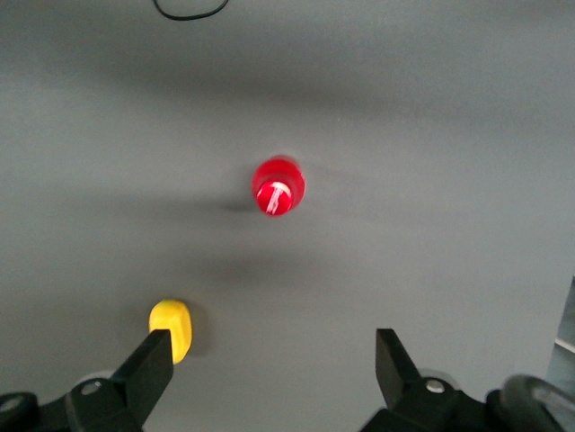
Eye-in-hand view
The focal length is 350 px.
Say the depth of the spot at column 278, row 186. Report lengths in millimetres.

Approx. 247 mm

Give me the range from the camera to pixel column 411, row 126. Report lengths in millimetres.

Approx. 420 mm

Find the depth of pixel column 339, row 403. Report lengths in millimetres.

Approx. 496 mm

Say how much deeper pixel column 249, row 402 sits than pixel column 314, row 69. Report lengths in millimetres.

Approx. 88 mm

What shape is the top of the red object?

Round, like a circle.

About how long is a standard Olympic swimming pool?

An Olympic swimming pool is 50 metres long.

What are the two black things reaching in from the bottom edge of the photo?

They are the fingers of the gripper.

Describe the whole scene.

A gripper is held over a plain grey surface that has a few small things on it. A shiny red object stands near the middle, and a yellow object with rounded edges is beside the left gripper finger. Part of a thin dark loop shows at the top edge.

